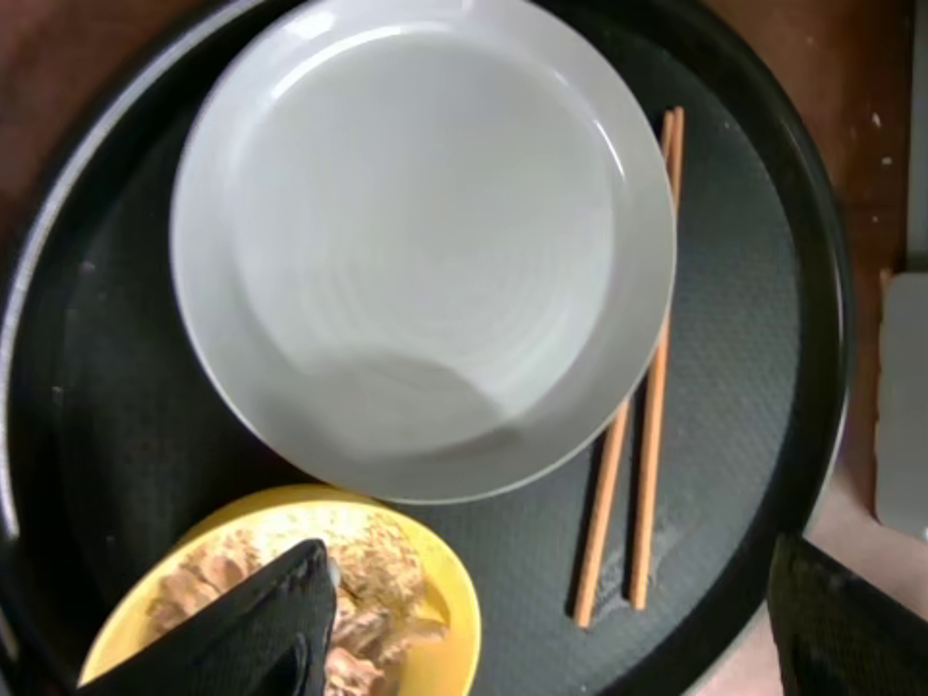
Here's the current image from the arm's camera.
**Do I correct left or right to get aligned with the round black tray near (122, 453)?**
left

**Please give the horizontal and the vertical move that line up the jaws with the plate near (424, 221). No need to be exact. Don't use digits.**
five centimetres left; one centimetre up

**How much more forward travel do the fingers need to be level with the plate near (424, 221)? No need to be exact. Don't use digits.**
sixteen centimetres

